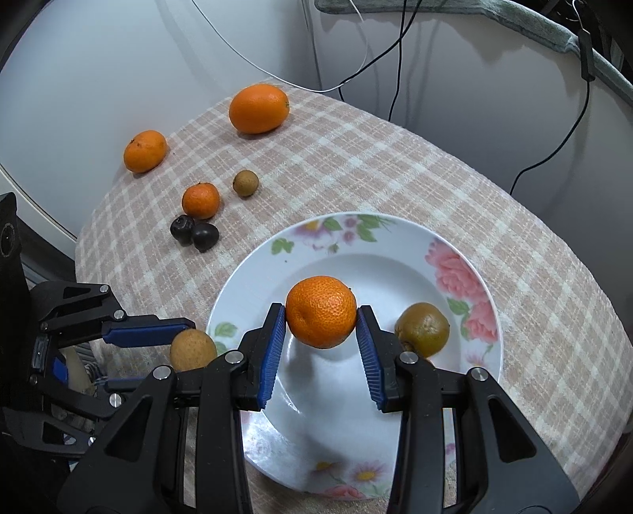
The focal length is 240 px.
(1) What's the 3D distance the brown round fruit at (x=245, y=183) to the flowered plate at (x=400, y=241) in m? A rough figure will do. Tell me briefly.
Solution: Roughly 0.15m in a straight line.
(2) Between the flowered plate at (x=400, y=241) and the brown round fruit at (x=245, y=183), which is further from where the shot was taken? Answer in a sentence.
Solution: The brown round fruit, it's more distant.
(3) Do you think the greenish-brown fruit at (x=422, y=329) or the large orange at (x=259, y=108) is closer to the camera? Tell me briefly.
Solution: Looks like the greenish-brown fruit.
